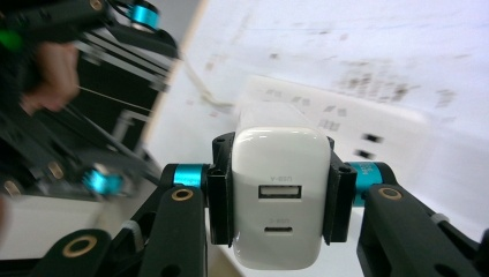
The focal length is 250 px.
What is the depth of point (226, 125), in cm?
38.1
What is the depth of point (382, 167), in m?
0.088
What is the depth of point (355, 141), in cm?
20.3
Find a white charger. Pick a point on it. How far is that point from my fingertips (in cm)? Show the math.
Where the fingertips would meet: at (264, 152), depth ≈ 11.2 cm
White charger: at (280, 147), depth ≈ 7.7 cm
Forward = object depth − fingertip depth = 7.7 − 11.2 = -3.5 cm
Right of the fingertips ≈ 0.2 cm
Down from the fingertips ≈ -0.4 cm
Distance = √(forward² + right² + down²) = √((-3.5)² + 0.2² + (-0.4)²) = 3.5 cm
